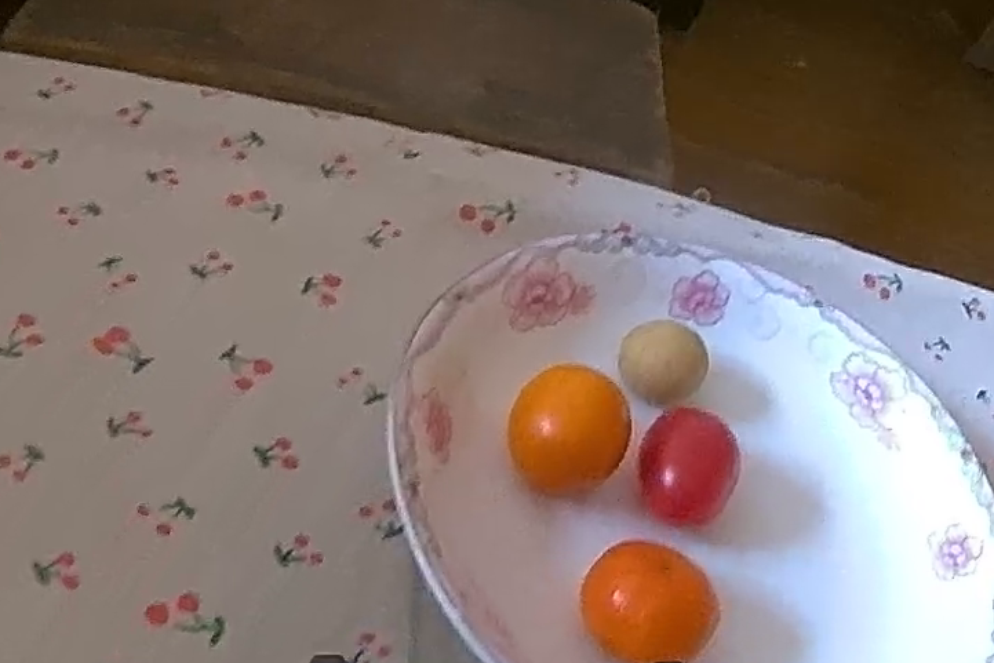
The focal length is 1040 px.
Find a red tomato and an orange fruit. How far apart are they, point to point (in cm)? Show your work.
Red tomato: pixel (688, 456), depth ≈ 27.4 cm
Orange fruit: pixel (574, 414), depth ≈ 26.5 cm
Gap in the image plane ≈ 3.3 cm
Depth gap = 27.4 - 26.5 = 0.9 cm
Straight-line distance = √(gap in the image plane² + depth gap²) = √(3.3² + 0.9²) = 3.4 cm
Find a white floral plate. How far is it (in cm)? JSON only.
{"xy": [856, 557], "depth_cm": 29.9}
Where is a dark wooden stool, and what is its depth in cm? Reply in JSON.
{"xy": [275, 3], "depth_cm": 39.9}
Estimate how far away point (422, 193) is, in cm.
34.9
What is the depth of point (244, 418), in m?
0.275
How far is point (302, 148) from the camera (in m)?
0.348
